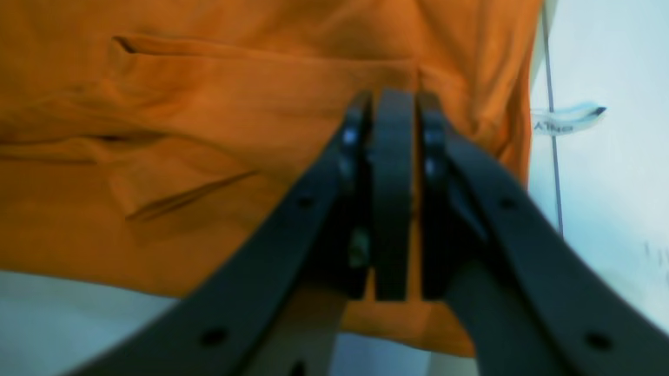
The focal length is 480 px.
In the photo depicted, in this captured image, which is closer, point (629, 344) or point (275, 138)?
point (629, 344)

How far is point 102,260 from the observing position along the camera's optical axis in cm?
27.4

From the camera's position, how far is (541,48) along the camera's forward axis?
0.172 metres

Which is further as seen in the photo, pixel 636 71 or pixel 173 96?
pixel 173 96

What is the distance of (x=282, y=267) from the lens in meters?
0.072

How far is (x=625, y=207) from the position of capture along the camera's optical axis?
0.163 meters

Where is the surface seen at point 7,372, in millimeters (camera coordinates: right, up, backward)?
(-199, -113, -330)

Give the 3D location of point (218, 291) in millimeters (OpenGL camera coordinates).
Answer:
(-15, -14, -69)

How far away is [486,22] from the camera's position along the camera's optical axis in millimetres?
159

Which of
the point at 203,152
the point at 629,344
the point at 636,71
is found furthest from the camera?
the point at 203,152

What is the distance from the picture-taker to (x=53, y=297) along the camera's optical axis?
1.006 ft

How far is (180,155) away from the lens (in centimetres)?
24.1

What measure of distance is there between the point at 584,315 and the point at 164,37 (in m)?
0.232

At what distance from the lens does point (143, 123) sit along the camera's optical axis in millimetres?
240

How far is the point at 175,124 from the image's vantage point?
0.767 feet

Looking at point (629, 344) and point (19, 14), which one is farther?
point (19, 14)

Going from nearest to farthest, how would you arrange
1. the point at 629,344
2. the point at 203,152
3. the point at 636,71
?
the point at 629,344 → the point at 636,71 → the point at 203,152

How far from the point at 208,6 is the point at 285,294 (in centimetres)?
20.1

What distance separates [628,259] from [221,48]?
0.637ft

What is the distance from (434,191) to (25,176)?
276 mm

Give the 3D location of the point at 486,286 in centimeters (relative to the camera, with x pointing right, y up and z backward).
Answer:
(2.6, -1.6, -7.8)

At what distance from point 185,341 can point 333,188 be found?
37 millimetres

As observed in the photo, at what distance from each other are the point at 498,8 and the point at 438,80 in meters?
0.033
